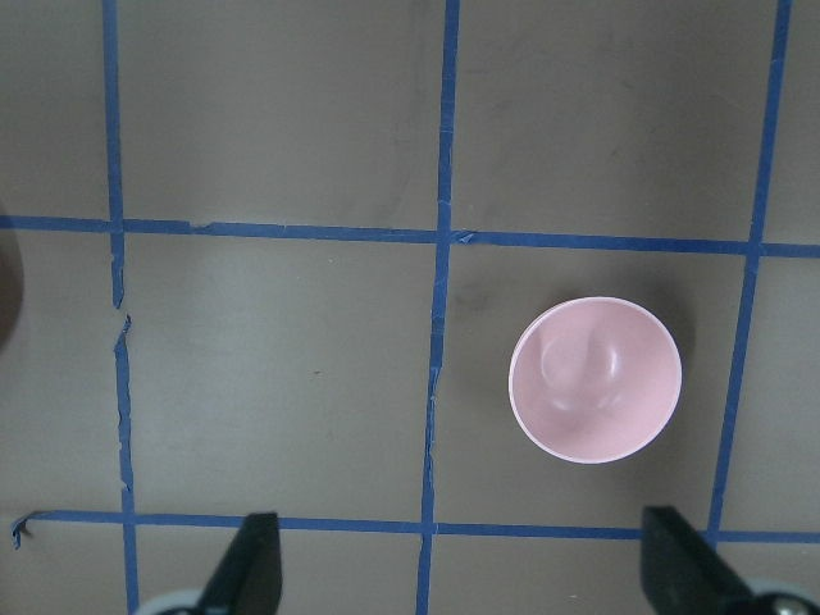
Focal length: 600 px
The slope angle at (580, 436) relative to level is 70°.
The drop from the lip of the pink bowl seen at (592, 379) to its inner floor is 2.0 inches.
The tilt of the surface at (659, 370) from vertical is 26°.
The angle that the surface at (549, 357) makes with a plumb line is 86°.
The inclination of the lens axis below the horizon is 80°.
